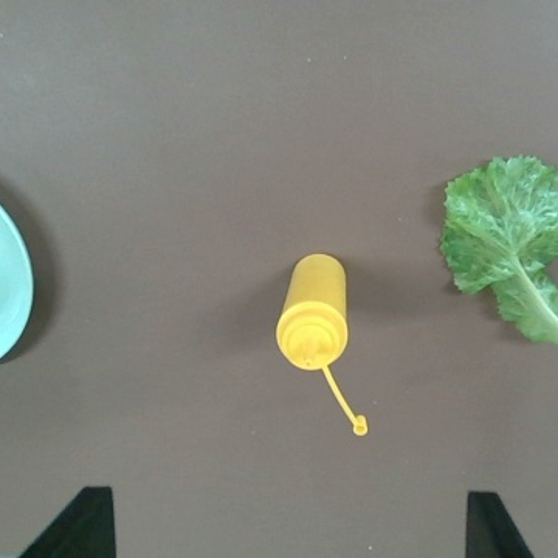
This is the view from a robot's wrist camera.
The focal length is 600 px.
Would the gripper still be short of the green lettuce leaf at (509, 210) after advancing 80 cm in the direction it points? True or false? false
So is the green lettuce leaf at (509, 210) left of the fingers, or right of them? right
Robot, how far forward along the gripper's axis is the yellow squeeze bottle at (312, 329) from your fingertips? 8.8 in
